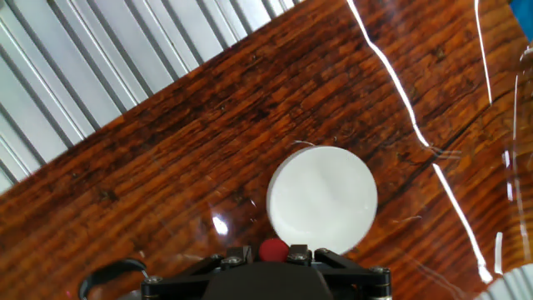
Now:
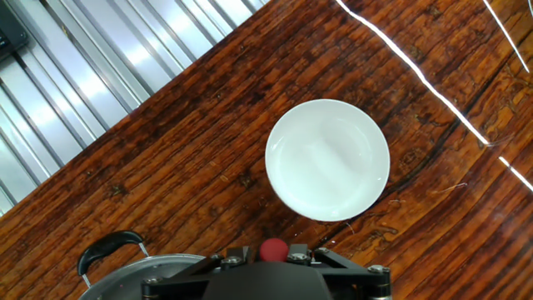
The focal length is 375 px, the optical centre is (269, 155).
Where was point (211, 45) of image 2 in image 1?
[221, 48]
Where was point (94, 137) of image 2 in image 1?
[82, 136]
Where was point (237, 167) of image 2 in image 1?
[232, 184]
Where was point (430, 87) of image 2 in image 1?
[416, 128]
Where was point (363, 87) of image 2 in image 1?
[360, 119]
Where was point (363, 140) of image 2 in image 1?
[354, 181]
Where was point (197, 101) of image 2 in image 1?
[200, 110]
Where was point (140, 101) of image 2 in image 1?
[136, 101]
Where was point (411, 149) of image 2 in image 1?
[386, 183]
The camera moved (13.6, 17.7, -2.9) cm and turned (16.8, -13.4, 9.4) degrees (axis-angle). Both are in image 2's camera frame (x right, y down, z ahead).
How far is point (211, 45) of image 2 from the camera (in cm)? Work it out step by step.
In image 1: (221, 48)
Lens distortion: small
Without the rotation = (221, 48) rotated by (-16.8, 13.4, -9.4) degrees = (302, 163)
Disparity in y = 163 - 45 = 118 px
Pixels from centre = 163 - 155 = 8 px
Depth = (focal length · move down - pixels from centre · move ahead) / disparity = (375 · 17.7 - 8 · (-2.9)) / 118 = (6637.5 - (-23.2)) / 118 = 6660.7 / 118 = 56.4 cm
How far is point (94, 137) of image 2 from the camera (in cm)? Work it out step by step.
In image 1: (82, 136)
Lens distortion: small
Without the rotation = (82, 136) rotated by (-16.8, 13.4, -9.4) degrees = (185, 268)
Disparity in y = 268 - 137 = 131 px
Pixels from centre = 268 - 155 = 113 px
Depth = (focal length · move down - pixels from centre · move ahead) / disparity = (375 · 17.7 - 113 · (-2.9)) / 131 = (6637.5 - (-327.7)) / 131 = 6965.2 / 131 = 53.2 cm
